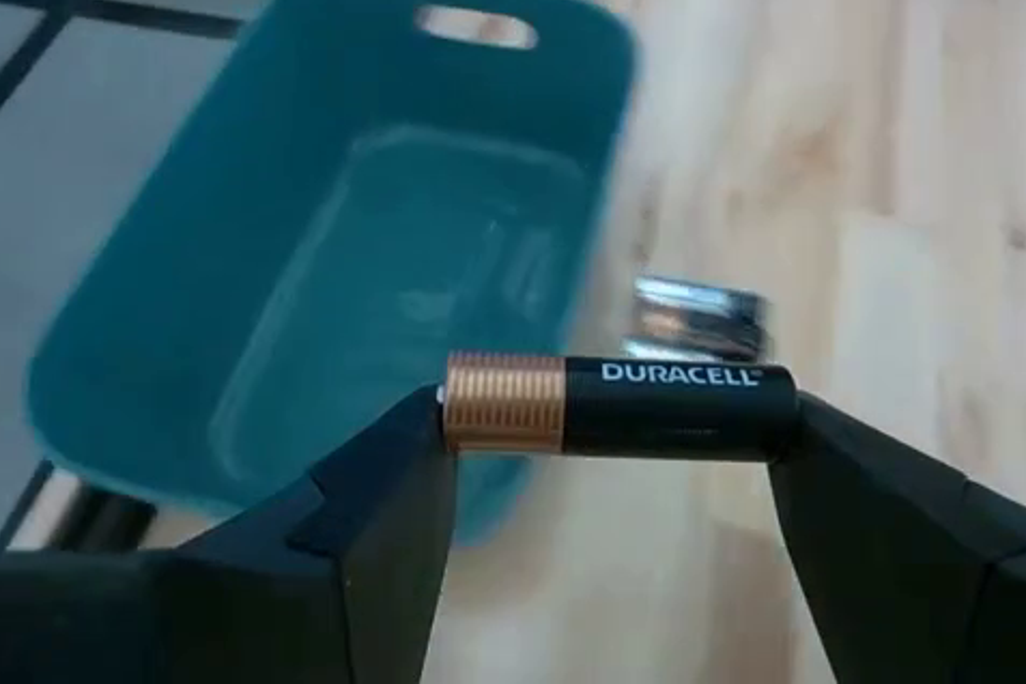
Query: Longest visible extent of the held battery located at (614, 403)?
Result: 48 millimeters
Query: Can you estimate how wide the held battery located at (614, 403) actually is?
Result: 13 millimeters
Query: Depth reading at the held battery located at (614, 403)?
Result: 92 millimeters
